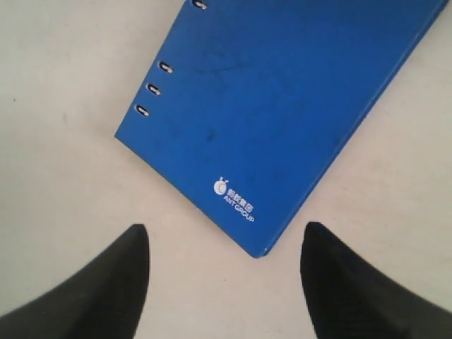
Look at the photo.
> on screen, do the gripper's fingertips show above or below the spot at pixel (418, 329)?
above
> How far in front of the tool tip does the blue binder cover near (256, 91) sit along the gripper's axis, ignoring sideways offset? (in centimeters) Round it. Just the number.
13
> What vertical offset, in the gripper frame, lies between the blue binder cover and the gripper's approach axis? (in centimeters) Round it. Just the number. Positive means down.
-3
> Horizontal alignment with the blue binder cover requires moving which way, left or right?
right
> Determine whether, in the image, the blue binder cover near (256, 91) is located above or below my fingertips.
above
